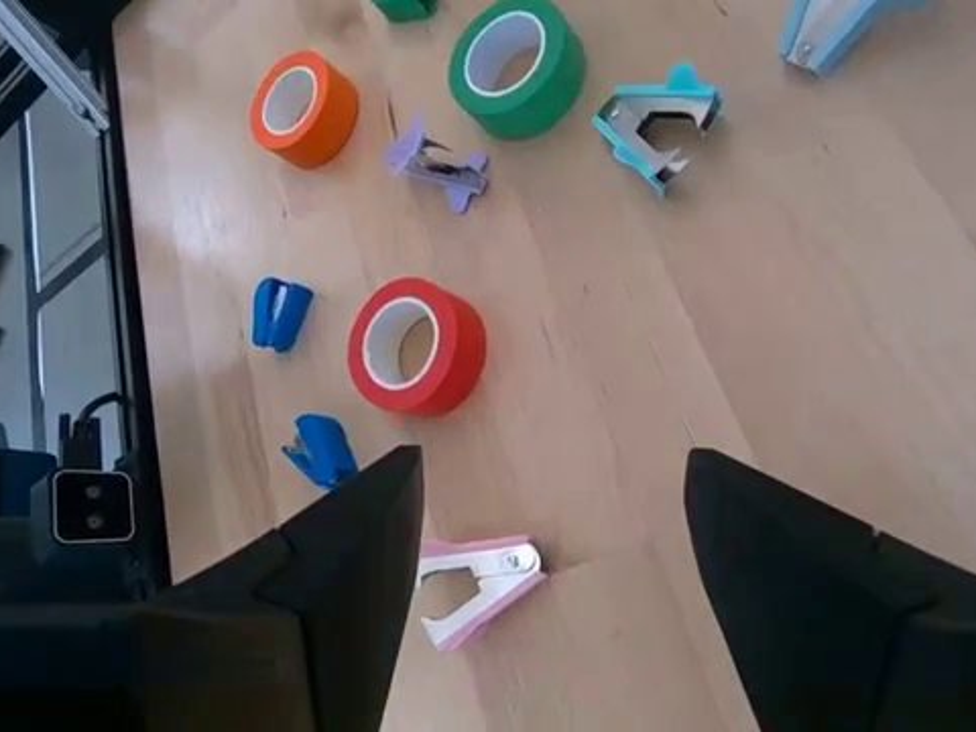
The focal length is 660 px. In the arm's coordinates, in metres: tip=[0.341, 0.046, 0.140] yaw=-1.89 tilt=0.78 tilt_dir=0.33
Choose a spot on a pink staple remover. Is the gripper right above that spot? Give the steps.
Pink staple remover: at (505, 562)
Going straight down, the gripper lands at: (752, 501)
Gap right in the image ≈ -0.095 m
Gap up in the image ≈ -0.023 m
Image right, in the arm's axes = (cos(yaw), sin(yaw)) = (cos(-1.89), sin(-1.89)) = (-0.314, -0.949)
Image up, in the arm's axes = (-sin(yaw), cos(yaw)) = (0.949, -0.314)
Move = gap right × image right + gap up × image up = -0.095 × (-0.314, -0.949) + (-0.023) × (0.949, -0.314) = (0.008, 0.097) m
New position = tip + move = (0.341, 0.046) + (0.008, 0.097) = (0.349, 0.143) m
Distance to move = √(0.008² + 0.097²) = 0.097 m
Lined up (within 0.02 m)? 0.097 ≥ 0.02, so no
